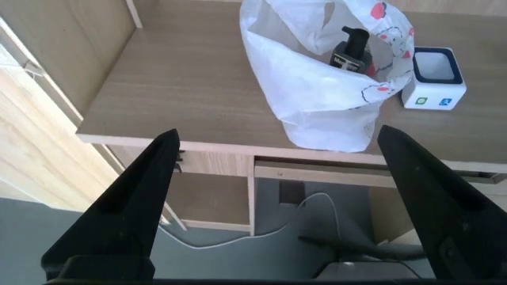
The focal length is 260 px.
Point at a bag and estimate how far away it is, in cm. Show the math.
Pixel: (325, 98)
Endpoints: (256, 76), (411, 76)
Size in the image = 411 − 256 = 155 px
Actual size ≈ 22.7 cm
Distance from the camera = focal length × actual size ÷ size in the image = 260 × 22.7 ÷ 155 = 38.1 cm
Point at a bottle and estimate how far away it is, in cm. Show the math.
Pixel: (351, 58)
Endpoints: (338, 44), (371, 55)
Size in the image = √((371 − 338)² + (55 − 44)²) = 35 px
Actual size ≈ 5.9 cm
Distance from the camera = focal length × actual size ÷ size in the image = 260 × 5.9 ÷ 35 = 43.8 cm
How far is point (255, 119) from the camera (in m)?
0.491
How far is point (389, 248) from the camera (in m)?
1.052
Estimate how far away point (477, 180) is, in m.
0.540
